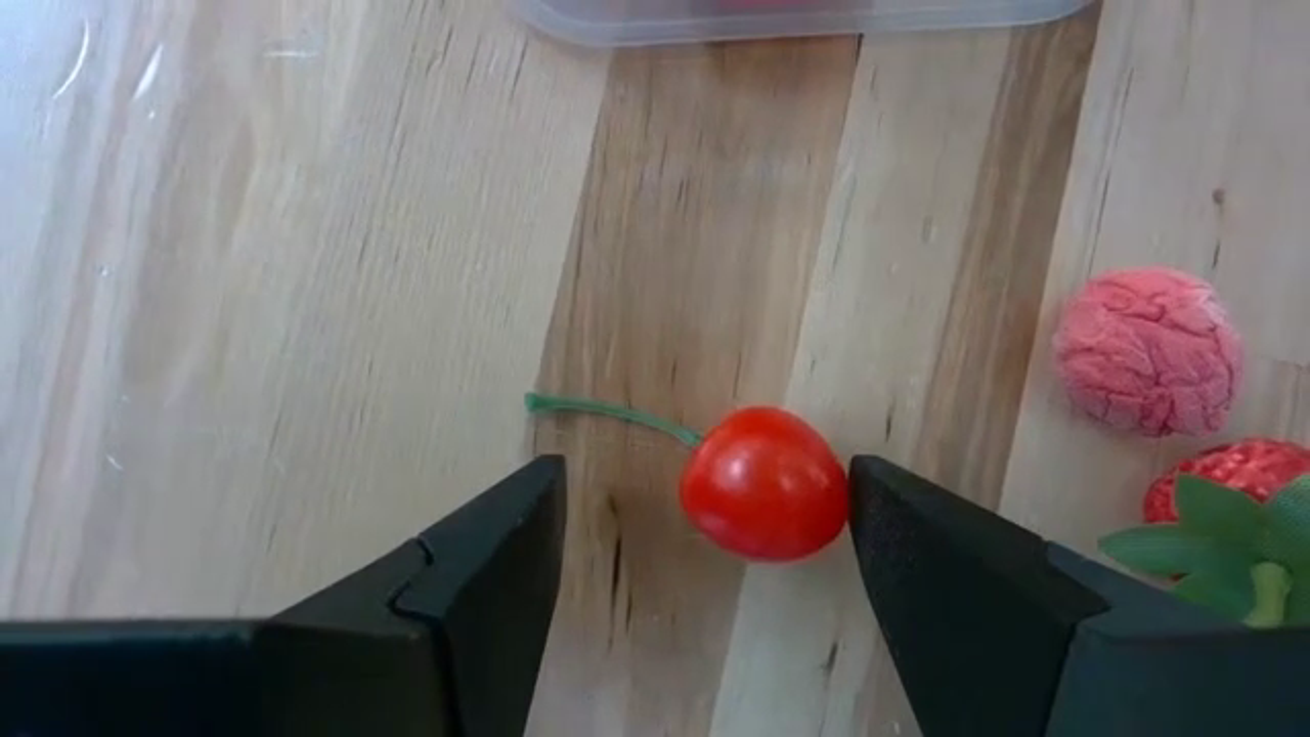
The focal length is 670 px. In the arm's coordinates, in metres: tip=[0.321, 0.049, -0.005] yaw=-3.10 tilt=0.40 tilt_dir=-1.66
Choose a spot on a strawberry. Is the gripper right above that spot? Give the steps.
Strawberry: at (1257, 463)
Going straight down, the gripper lands at: (721, 490)
Offset right in the image ≈ 0.082 m
Offset up in the image ≈ 0.005 m
Image right, in the arm's axes = (cos(yaw), sin(yaw)) = (cos(-3.10), sin(-3.10)) = (-0.999, -0.042)
Image up, in the arm's axes = (-sin(yaw), cos(yaw)) = (0.042, -0.999)
Move = offset right * image right + offset up * image up = 0.082 * (-0.999, -0.042) + 0.005 * (0.042, -0.999) = (-0.082, -0.008) m
Target = tip + move = (0.321, 0.049) + (-0.082, -0.008) = (0.239, 0.041) m
Length of the move = sqrt((-0.082)^2 + (-0.008)^2) = 0.082 m
Lined up (within 0.02 m)? 0.082 >= 0.02, so no
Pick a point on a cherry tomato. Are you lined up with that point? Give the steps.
Cherry tomato: at (762, 488)
Going straight down, the gripper lands at: (721, 490)
Offset right in the image ≈ 0.004 m
Offset up in the image ≈ 0.002 m
Image right, in the arm's axes = (cos(yaw), sin(yaw)) = (cos(-3.10), sin(-3.10)) = (-0.999, -0.042)
Image up, in the arm's axes = (-sin(yaw), cos(yaw)) = (0.042, -0.999)
Move = offset right * image right + offset up * image up = 0.004 * (-0.999, -0.042) + 0.002 * (0.042, -0.999) = (-0.004, -0.002) m
Target = tip + move = (0.321, 0.049) + (-0.004, -0.002) = (0.317, 0.047) m
Length of the move = sqrt((-0.004)^2 + (-0.002)^2) = 0.004 m
Lined up (within 0.02 m)? 0.004 < 0.02, so yes
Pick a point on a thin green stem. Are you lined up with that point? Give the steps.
Thin green stem: at (539, 402)
Going straight down, the gripper lands at: (721, 490)
Offset right in the image ≈ -0.031 m
Offset up in the image ≈ 0.015 m
Image right, in the arm's axes = (cos(yaw), sin(yaw)) = (cos(-3.10), sin(-3.10)) = (-0.999, -0.042)
Image up, in the arm's axes = (-sin(yaw), cos(yaw)) = (0.042, -0.999)
Move = offset right * image right + offset up * image up = -0.031 * (-0.999, -0.042) + 0.015 * (0.042, -0.999) = (0.032, -0.014) m
Target = tip + move = (0.321, 0.049) + (0.032, -0.014) = (0.353, 0.035) m
Length of the move = sqrt(0.032^2 + (-0.014)^2) = 0.035 m
Lined up (within 0.02 m)? 0.035 >= 0.02, so no
